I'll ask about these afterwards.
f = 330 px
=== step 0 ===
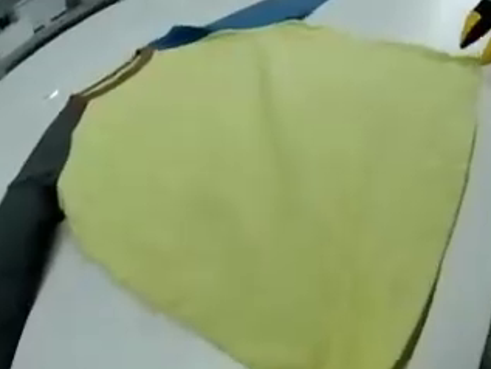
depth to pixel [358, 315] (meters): 0.139
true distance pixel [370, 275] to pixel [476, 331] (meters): 0.062
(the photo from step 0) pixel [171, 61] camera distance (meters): 0.388
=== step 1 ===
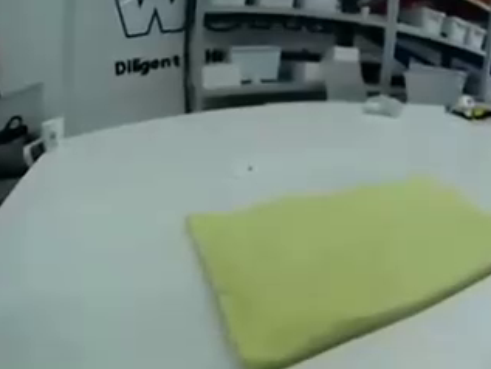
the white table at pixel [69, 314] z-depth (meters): 0.253
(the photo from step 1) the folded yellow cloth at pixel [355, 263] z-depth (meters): 0.282
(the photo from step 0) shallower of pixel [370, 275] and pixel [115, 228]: pixel [370, 275]
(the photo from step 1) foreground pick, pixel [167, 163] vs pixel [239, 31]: pixel [167, 163]
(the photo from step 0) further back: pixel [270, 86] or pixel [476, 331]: pixel [270, 86]
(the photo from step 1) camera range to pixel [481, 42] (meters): 2.640
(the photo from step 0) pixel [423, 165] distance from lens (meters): 0.198
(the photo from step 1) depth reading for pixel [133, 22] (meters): 2.259
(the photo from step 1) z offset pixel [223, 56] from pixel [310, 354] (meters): 2.382
